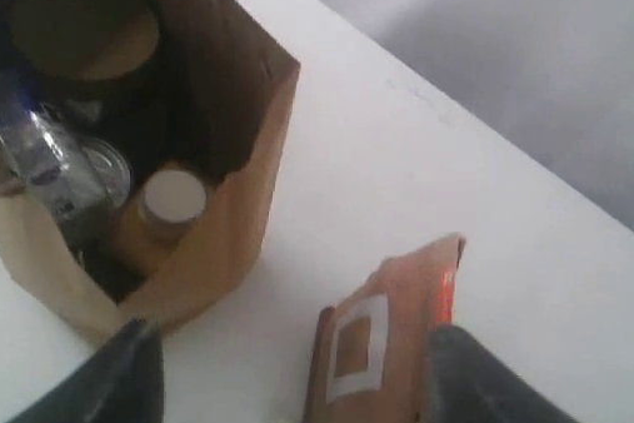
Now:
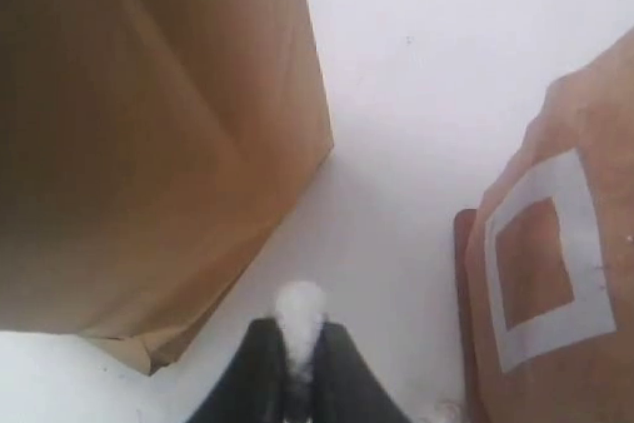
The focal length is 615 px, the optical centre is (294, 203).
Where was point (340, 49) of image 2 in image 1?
[279, 181]
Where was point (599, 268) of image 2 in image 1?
[382, 356]
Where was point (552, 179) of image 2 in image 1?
[372, 306]
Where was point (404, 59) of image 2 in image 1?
[316, 198]
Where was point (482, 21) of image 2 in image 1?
[368, 187]
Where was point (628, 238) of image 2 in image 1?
[395, 345]
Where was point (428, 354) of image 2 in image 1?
[287, 388]
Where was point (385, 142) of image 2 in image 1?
[293, 249]
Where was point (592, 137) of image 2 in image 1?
[394, 292]
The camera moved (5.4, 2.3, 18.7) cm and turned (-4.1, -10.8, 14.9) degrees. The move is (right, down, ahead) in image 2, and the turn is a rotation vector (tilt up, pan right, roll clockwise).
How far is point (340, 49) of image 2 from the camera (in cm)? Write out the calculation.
In image 1: (279, 181)
Lens distortion: small
With the camera's turn undone = (279, 181) rotated by (4.1, 10.8, -14.9) degrees = (384, 126)
Disparity in y = 126 - 49 = 77 px
Pixels from centre = 126 - 203 = -77 px
Depth = (focal length * move down - pixels from centre * move ahead) / disparity = (615 * 2.3 - (-77) * 18.7) / 77 = (1414.5 - (-1439.9)) / 77 = 2854.4 / 77 = 37.1 cm
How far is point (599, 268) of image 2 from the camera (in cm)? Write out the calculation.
In image 1: (382, 356)
Lens distortion: small
With the camera's turn undone = (382, 356) rotated by (4.1, 10.8, -14.9) degrees = (535, 273)
Disparity in x = 535 - 599 = -64 px
Pixels from centre = 535 - 294 = 241 px
Depth = (focal length * move right - pixels from centre * move ahead) / disparity = (615 * 5.4 - 241 * 18.7) / (-64) = (3321 - 4506.7) / (-64) = -1185.7 / (-64) = 18.5 cm
